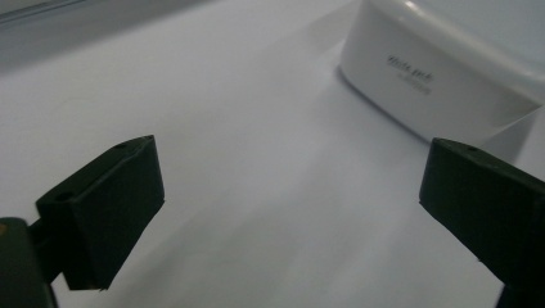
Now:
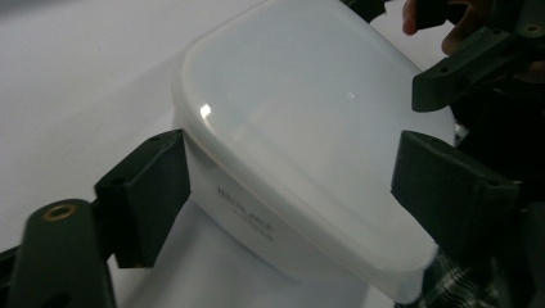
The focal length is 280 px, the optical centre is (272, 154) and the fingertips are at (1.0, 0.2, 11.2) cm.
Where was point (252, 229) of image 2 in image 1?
[411, 88]
